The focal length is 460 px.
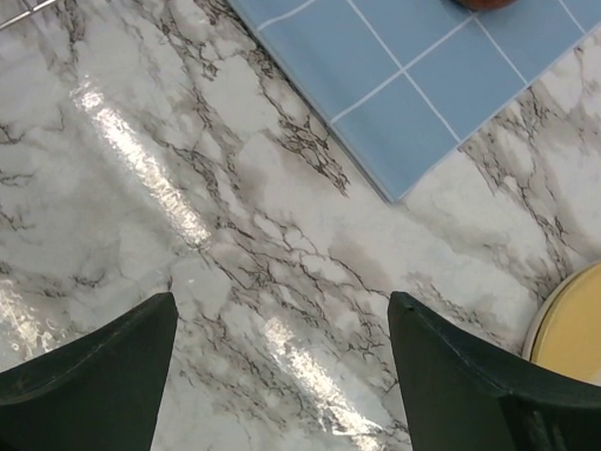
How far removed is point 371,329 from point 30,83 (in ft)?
0.918

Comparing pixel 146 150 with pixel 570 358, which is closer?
pixel 146 150

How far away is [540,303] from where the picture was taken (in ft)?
1.161

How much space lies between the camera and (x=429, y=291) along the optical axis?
336mm

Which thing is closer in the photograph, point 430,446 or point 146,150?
point 430,446

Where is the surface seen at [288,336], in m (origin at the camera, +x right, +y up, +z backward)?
(-0.008, -0.075, -0.309)

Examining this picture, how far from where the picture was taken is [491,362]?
0.087 meters

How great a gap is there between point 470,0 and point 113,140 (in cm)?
28.3

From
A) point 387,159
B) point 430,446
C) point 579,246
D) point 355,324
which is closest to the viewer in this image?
point 430,446

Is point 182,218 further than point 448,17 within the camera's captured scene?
No

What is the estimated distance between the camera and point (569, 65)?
0.396 meters

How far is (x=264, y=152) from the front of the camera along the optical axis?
1.068ft

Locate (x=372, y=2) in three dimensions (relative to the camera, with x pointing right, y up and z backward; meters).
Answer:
(0.056, 0.171, -0.361)

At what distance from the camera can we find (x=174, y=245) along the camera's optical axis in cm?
30.2

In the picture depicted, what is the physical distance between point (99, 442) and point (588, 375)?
36.5cm

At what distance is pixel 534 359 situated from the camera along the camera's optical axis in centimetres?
33.0

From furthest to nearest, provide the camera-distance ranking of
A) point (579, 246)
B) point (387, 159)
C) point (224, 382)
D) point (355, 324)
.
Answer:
1. point (579, 246)
2. point (387, 159)
3. point (355, 324)
4. point (224, 382)

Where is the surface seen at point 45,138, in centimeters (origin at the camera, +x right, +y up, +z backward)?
(-16.3, 5.6, -29.6)

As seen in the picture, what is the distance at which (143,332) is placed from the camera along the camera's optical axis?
12.0 cm

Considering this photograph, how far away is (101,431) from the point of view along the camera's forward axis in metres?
0.094

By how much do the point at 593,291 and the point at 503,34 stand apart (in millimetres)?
217

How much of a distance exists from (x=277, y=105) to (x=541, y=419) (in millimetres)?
302

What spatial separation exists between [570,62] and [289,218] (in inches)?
11.16
